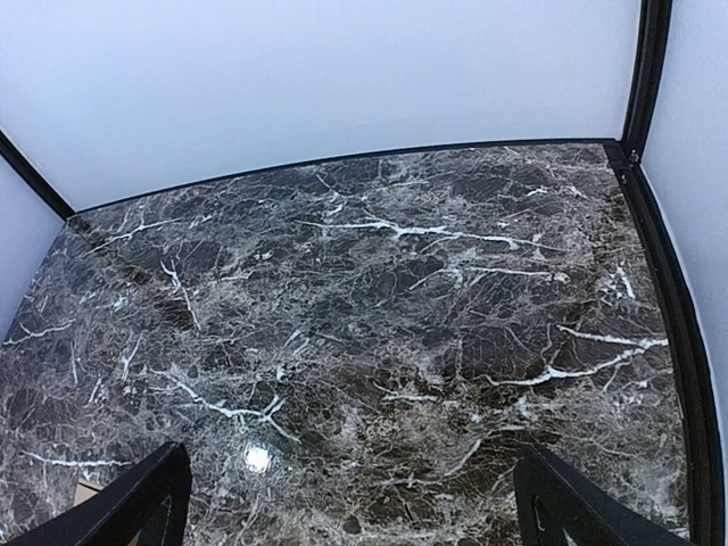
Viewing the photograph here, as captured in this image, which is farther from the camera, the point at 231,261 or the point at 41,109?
the point at 41,109

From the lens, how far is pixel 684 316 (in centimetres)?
28.9

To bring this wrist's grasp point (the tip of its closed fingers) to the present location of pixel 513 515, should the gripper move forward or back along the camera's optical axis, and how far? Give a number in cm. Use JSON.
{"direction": "forward", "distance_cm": 15.8}

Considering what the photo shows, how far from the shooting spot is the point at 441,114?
19.73 inches

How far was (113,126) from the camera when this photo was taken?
58.3 centimetres

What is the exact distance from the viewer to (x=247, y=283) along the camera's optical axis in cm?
47.2

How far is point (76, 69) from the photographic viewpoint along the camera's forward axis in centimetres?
48.1

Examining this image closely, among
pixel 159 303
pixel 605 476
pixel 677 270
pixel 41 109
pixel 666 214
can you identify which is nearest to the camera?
pixel 605 476

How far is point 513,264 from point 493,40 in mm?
275

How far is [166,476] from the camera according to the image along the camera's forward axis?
3.16 inches

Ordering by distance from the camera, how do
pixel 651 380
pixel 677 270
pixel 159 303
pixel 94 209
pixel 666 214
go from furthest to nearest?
pixel 94 209
pixel 159 303
pixel 666 214
pixel 677 270
pixel 651 380

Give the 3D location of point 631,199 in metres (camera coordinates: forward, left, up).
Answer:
(0.384, -0.338, 0.090)

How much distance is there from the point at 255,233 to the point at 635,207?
49.1 centimetres

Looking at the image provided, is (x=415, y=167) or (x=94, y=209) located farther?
(x=94, y=209)

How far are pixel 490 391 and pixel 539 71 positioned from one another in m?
0.39

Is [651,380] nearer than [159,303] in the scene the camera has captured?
Yes

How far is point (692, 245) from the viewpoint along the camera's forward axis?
328 millimetres

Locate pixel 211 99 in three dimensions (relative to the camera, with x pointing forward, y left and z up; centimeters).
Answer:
(52.7, 21.7, 26.6)

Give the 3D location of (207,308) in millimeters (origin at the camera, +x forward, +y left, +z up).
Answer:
(467, 184, -44)

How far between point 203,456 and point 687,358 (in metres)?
0.49

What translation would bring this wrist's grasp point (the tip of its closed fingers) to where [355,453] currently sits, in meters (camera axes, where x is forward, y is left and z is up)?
(0.227, -0.001, -0.106)

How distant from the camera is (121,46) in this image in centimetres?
44.8

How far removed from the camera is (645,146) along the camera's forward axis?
43.0 cm

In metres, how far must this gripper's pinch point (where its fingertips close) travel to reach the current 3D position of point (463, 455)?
0.24

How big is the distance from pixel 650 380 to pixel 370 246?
0.33 metres

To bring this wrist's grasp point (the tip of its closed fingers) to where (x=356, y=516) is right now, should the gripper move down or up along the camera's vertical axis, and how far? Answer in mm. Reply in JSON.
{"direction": "down", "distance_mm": 153}

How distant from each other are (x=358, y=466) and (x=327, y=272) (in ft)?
0.72
